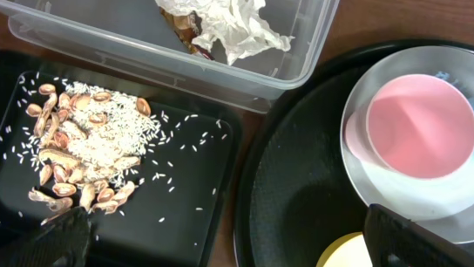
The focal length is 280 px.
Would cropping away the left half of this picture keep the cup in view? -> Yes.
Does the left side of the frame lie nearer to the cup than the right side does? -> No.
